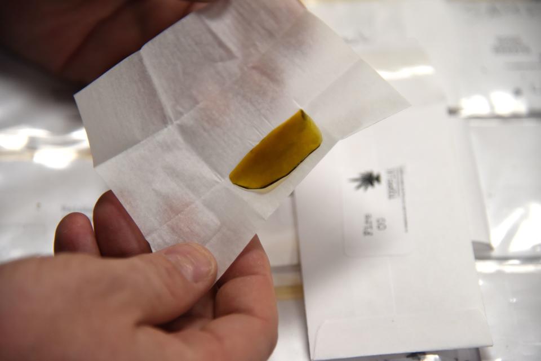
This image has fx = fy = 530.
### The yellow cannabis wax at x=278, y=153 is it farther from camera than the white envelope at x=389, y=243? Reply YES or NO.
NO

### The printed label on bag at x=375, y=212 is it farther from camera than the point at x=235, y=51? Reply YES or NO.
YES

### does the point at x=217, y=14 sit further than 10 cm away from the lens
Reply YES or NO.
YES

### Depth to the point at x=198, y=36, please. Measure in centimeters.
19.2 cm

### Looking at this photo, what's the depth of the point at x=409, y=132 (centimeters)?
24.7 cm

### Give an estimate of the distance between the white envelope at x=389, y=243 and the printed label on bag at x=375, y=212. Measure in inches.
0.6 in

